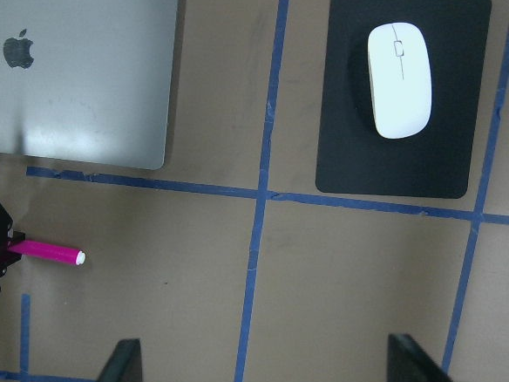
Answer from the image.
What's the sideways correction so the jaws line up with the mouse? Tell me briefly. It's 14.9 cm to the right.
State the up/down offset of the mouse from the gripper's pointing line in the gripper frame. Tell me briefly. Target offset 17.5 cm up.
What is the distance between the camera and the mouse? Tell me briefly. That's 39.4 cm.
